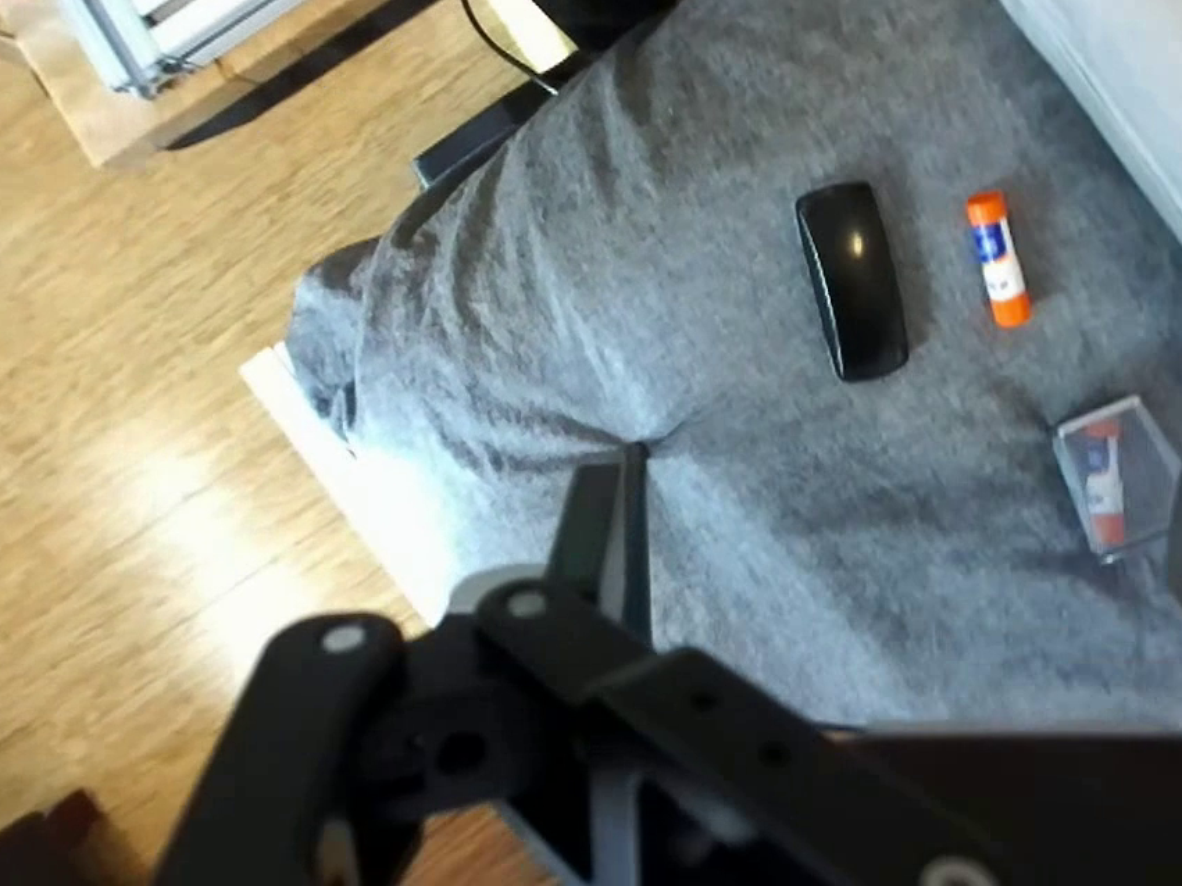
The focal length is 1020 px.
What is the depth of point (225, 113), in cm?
65.2
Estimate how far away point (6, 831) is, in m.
1.405
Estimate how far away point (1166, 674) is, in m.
0.865
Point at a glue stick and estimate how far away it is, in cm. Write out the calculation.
Position in the image: (988, 214)
Edges: (982, 192), (1014, 327)
Span in pixels = √((1014 − 982)² + (327 − 192)²) = 139 px
Real span ≈ 10.8 cm
Depth = focal length × real span ÷ span in pixels = 1020 × 10.8 ÷ 139 = 79.3 cm
